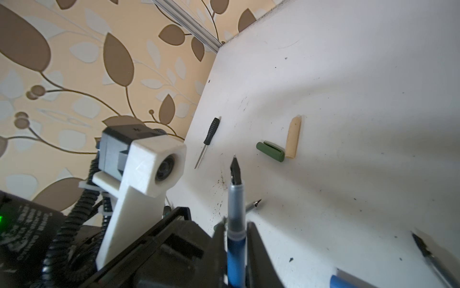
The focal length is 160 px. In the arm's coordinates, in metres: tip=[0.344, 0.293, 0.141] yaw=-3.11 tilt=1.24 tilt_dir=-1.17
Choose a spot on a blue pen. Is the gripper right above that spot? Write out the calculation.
Blue pen: pixel (237, 211)
Going straight down, the gripper lands at: (326, 243)
Gap right in the picture ≈ 0.009 m (measured in the arm's xy plane; from this camera angle, the point appears left of the landing spot)
Gap up in the picture ≈ 0.009 m
Picture right, in the arm's axes = (cos(yaw), sin(yaw)) = (cos(-3.11), sin(-3.11)) = (-1.000, -0.032)
Picture up, in the arm's axes = (-sin(yaw), cos(yaw)) = (0.032, -1.000)
Move = gap right × picture right + gap up × picture up = 0.009 × (-1.000, -0.032) + 0.009 × (0.032, -1.000) = (-0.009, -0.009) m
Target = tip + move = (0.344, 0.293) + (-0.009, -0.009) = (0.335, 0.284) m
Length of the move = √((-0.009)² + (-0.009)²) = 0.013 m
Lined up (within 0.02 m)? 0.013 < 0.02, so yes
